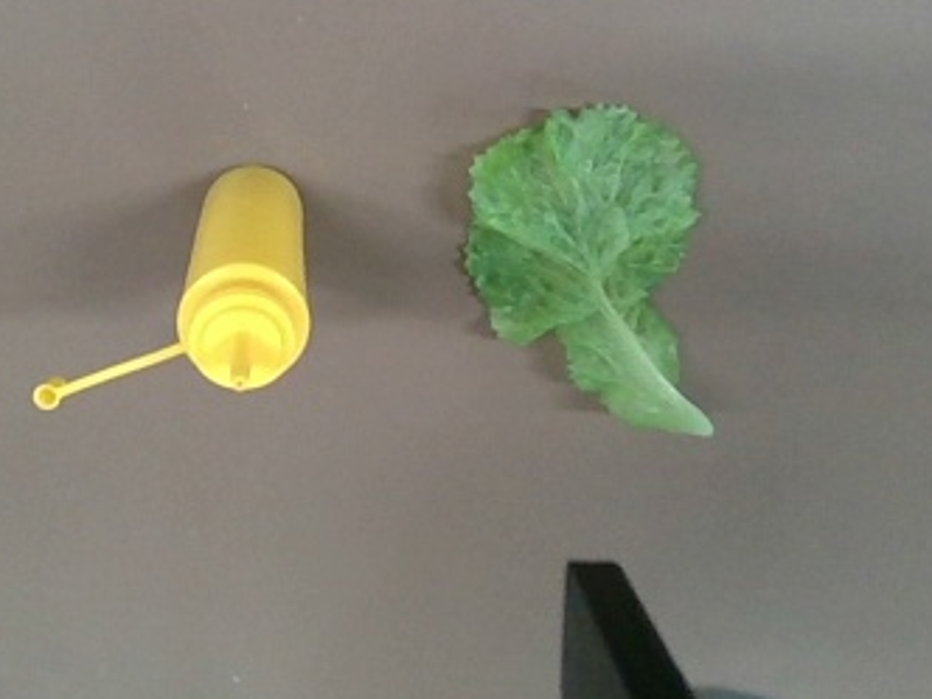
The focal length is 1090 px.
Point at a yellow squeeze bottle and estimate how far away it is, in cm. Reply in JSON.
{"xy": [242, 313], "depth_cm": 37.3}
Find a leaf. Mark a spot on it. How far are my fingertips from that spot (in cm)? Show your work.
Where the fingertips would meet: at (255, 585), depth ≈ 16.4 cm
Leaf: at (585, 214), depth ≈ 50.4 cm
Forward = object depth − fingertip depth = 50.4 − 16.4 = 34.0 cm
Right of the fingertips ≈ 13.1 cm
Down from the fingertips ≈ -4.8 cm
Straight-line distance = √(forward² + right² + down²) = √(34.0² + 13.1² + (-4.8)²) = 36.8 cm
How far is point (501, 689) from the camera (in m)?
0.600
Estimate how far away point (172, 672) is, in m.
0.595
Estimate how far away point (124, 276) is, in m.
0.530
